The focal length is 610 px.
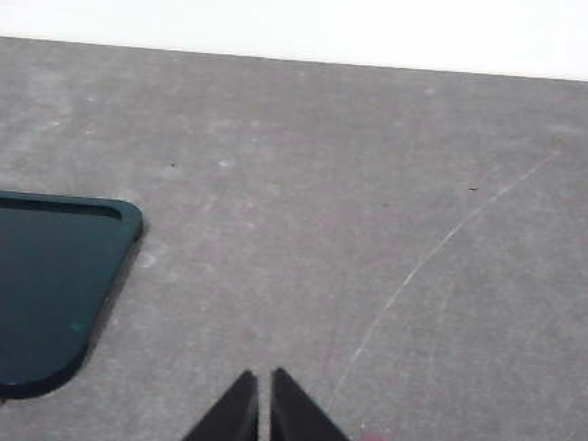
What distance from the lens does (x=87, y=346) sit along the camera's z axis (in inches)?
11.16

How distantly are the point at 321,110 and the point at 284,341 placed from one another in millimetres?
323

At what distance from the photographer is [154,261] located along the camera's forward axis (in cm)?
35.2

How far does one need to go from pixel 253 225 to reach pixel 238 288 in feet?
0.222

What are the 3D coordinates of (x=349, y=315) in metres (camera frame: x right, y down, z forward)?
(0.030, 0.051, 0.325)

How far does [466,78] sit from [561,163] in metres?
0.211

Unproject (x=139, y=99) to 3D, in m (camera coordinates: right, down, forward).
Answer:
(-0.144, -0.112, 0.567)

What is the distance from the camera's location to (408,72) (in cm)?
69.9

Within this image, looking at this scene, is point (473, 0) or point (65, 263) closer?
point (65, 263)

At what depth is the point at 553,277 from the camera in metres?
0.373

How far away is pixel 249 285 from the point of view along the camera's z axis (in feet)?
1.114

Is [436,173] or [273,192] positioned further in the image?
[436,173]

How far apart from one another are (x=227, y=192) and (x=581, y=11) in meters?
0.467

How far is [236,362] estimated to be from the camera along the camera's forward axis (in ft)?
0.942

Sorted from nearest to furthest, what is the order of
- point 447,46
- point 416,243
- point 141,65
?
point 416,243 → point 141,65 → point 447,46

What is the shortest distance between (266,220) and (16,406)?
0.196 m

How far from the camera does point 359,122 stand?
560 millimetres

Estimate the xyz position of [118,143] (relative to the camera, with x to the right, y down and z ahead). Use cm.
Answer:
(-13.9, -6.2, 48.2)

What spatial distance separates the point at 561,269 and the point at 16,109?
44.3cm

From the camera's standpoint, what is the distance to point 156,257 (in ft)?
1.165

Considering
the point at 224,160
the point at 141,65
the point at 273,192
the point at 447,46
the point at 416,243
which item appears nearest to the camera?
the point at 416,243

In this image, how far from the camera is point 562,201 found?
459 mm

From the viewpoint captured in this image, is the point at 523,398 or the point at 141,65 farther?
the point at 141,65
